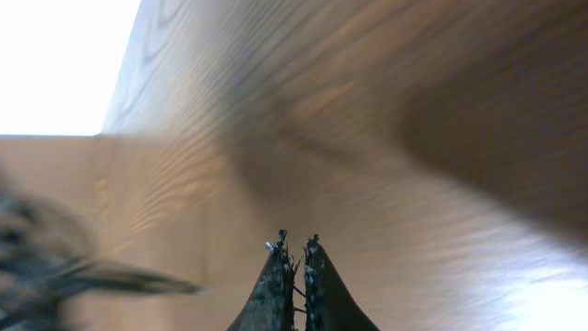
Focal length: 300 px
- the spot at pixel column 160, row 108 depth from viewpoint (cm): 42.1
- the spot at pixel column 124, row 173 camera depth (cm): 60.1
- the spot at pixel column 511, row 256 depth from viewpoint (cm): 11.7
